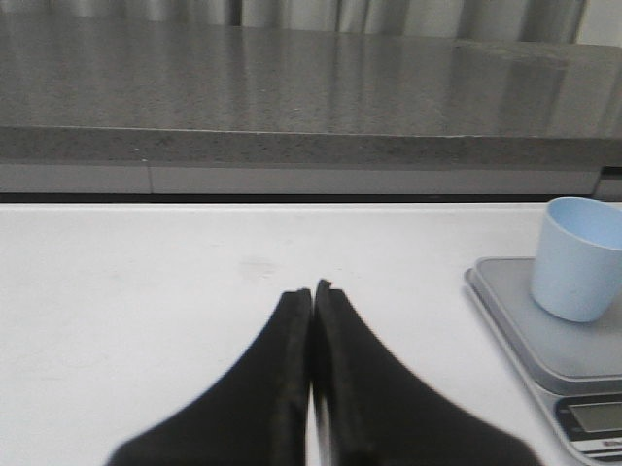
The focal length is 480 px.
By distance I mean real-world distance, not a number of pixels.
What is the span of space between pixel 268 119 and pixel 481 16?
84.5 cm

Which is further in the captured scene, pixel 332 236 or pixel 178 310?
pixel 332 236

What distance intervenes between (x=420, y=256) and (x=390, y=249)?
0.033 meters

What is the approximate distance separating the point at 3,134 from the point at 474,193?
56.5cm

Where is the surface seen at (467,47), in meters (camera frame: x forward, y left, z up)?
(1.074, -0.349, 0.368)

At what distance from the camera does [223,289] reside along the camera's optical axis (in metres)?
0.453

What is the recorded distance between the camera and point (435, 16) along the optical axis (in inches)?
45.40

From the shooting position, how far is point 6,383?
348mm

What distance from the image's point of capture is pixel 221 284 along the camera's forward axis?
46.0 cm

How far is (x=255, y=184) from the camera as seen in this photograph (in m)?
0.594

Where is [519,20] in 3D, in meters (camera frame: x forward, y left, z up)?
(1.172, -0.506, 0.465)

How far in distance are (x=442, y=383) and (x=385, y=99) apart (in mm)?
431

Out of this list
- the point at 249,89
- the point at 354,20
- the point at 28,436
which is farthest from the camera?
the point at 354,20

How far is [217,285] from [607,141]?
516 mm

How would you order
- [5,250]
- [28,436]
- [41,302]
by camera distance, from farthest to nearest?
[5,250] → [41,302] → [28,436]

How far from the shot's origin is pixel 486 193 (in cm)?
64.6

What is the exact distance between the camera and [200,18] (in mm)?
1074

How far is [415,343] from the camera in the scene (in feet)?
1.350

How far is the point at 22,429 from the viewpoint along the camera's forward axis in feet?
1.044

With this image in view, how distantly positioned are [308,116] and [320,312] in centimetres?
51.7

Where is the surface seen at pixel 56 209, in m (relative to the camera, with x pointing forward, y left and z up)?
(0.553, 0.294, 0.003)

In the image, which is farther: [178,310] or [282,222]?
[282,222]

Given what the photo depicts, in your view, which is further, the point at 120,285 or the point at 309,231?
the point at 309,231
